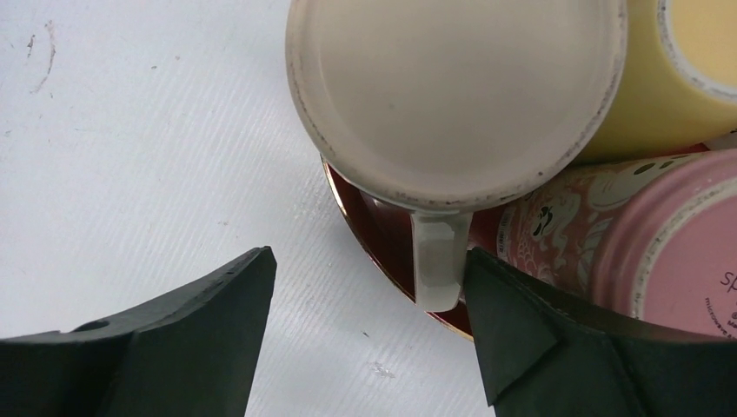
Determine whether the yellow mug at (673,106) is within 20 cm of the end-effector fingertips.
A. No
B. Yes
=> B
